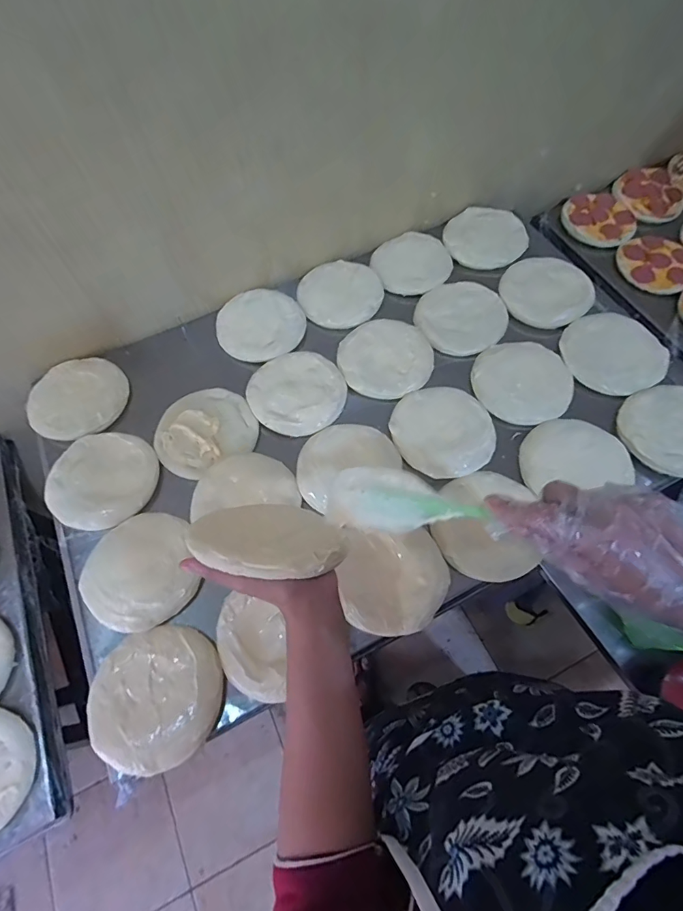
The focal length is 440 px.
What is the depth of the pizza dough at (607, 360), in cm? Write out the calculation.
Edge pixels: (559, 353), (669, 353)
Actual size ≈ 17.0 cm
Size in the image = 669 − 559 = 110 px
Depth = focal length × actual size ÷ size in the image = 440 × 17.0 ÷ 110 = 68.0 cm
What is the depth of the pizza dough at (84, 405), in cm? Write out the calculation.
Edge pixels: (27, 399), (129, 399)
Actual size ≈ 15.9 cm
Size in the image = 129 − 27 = 102 px
Depth = focal length × actual size ÷ size in the image = 440 × 15.9 ÷ 102 = 68.6 cm
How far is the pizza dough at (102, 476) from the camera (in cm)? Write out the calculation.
Edge pixels: (45, 482), (158, 482)
Actual size ≈ 15.8 cm
Size in the image = 158 − 45 = 113 px
Depth = focal length × actual size ÷ size in the image = 440 × 15.8 ÷ 113 = 61.5 cm
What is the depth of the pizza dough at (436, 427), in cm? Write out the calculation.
Edge pixels: (389, 431), (495, 431)
Actual size ≈ 15.5 cm
Size in the image = 495 − 389 = 106 px
Depth = focal length × actual size ÷ size in the image = 440 × 15.5 ÷ 106 = 64.3 cm
